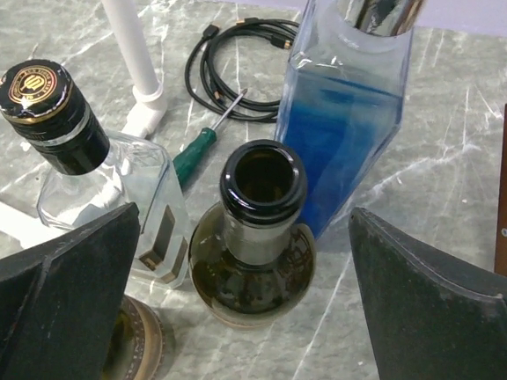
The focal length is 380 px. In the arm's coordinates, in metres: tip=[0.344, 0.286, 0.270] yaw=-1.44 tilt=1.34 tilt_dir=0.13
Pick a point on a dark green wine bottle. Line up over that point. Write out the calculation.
Dark green wine bottle: at (251, 254)
Going straight down, the gripper lands at: (242, 215)
Offset right in the picture ≈ 0.004 m
Offset up in the picture ≈ -0.010 m
Picture right, in the arm's axes = (cos(yaw), sin(yaw)) = (cos(-1.44), sin(-1.44)) = (0.130, -0.991)
Picture up, in the arm's axes = (-sin(yaw), cos(yaw)) = (0.991, 0.130)
Move = offset right × picture right + offset up × picture up = 0.004 × (0.130, -0.991) + (-0.010) × (0.991, 0.130) = (-0.009, -0.005) m
New position = tip + move = (0.344, 0.286) + (-0.009, -0.005) = (0.335, 0.281) m
Length of the move = √((-0.009)² + (-0.005)²) = 0.010 m
Already lined up (within 0.02 m)? 0.010 < 0.02, so yes
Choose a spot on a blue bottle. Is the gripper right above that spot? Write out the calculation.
Blue bottle: at (347, 71)
Going straight down, the gripper lands at: (242, 215)
Offset right in the picture ≈ 0.044 m
Offset up in the picture ≈ 0.058 m
Picture right, in the arm's axes = (cos(yaw), sin(yaw)) = (cos(-1.44), sin(-1.44)) = (0.130, -0.991)
Picture up, in the arm's axes = (-sin(yaw), cos(yaw)) = (0.991, 0.130)
Move = offset right × picture right + offset up × picture up = 0.044 × (0.130, -0.991) + 0.058 × (0.991, 0.130) = (0.063, -0.036) m
New position = tip + move = (0.344, 0.286) + (0.063, -0.036) = (0.407, 0.250) m
Length of the move = √(0.063² + (-0.036)²) = 0.073 m
Lined up (within 0.02 m)? 0.073 ≥ 0.02, so no
